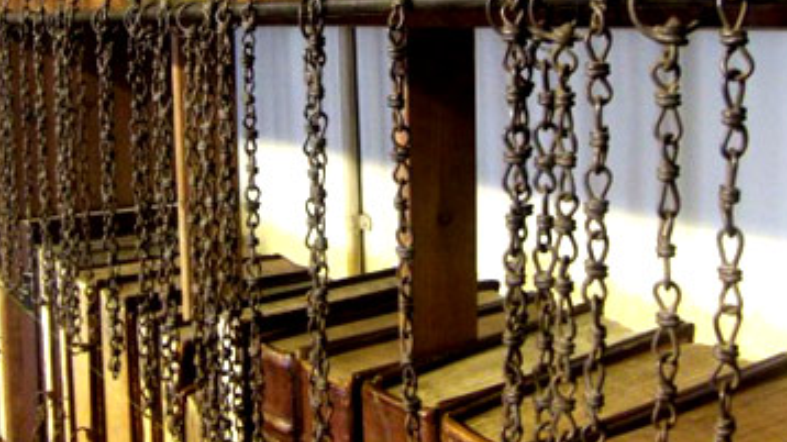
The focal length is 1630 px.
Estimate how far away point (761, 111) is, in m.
1.338
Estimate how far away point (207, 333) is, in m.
1.449
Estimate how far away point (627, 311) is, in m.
1.479
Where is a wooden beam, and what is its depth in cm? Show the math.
Pixel: (442, 188)
Endpoints: (442, 29), (442, 350)
Apparent size = 350 - 29 = 321 px
Actual size ≈ 25.1 cm
Depth = focal length * actual size / apparent size = 1630 * 25.1 / 321 = 127.5 cm
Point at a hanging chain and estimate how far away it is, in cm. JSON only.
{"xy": [227, 130], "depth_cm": 143.8}
